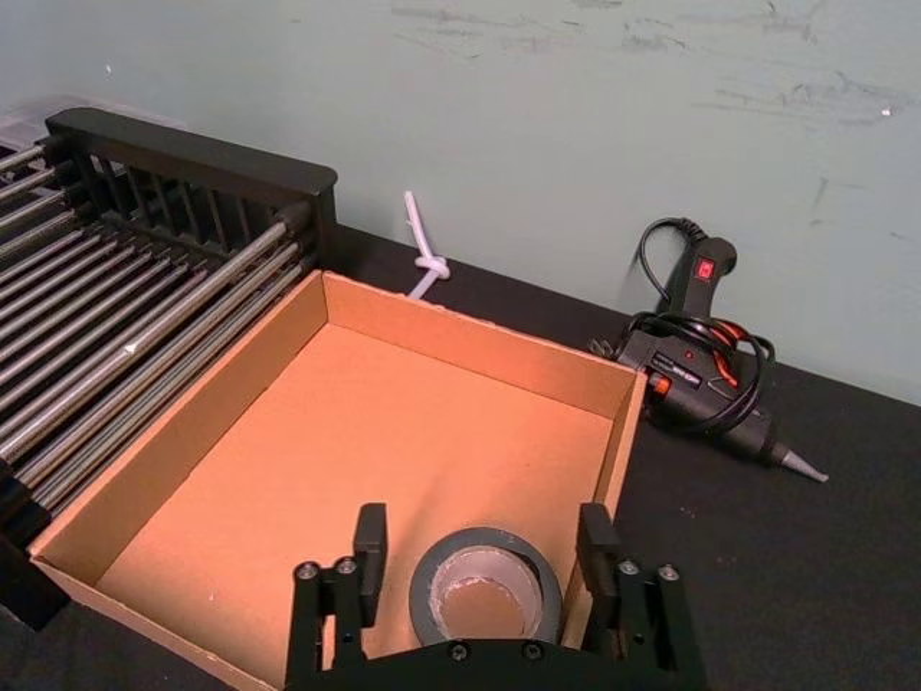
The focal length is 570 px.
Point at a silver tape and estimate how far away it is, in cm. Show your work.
Pixel: (485, 543)
Edges: (410, 587), (558, 584)
Size in the image = sqrt((558 - 410)^2 + (587 - 584)^2) = 148 px
Real size ≈ 5.7 cm
Distance from the camera = focal length * real size / size in the image = 570 * 5.7 / 148 = 22.0 cm
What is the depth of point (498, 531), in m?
0.24
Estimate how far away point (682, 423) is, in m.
0.30
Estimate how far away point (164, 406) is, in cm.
26.3
